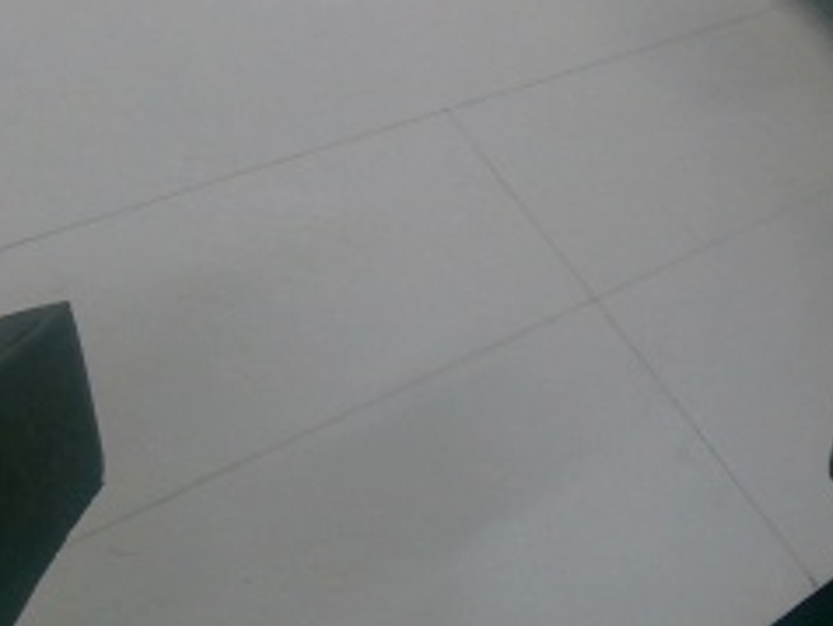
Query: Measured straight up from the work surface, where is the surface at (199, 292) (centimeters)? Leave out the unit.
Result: 0.0
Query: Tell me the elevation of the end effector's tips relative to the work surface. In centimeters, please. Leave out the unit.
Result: 10.1
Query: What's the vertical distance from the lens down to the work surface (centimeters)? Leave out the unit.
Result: 19.2
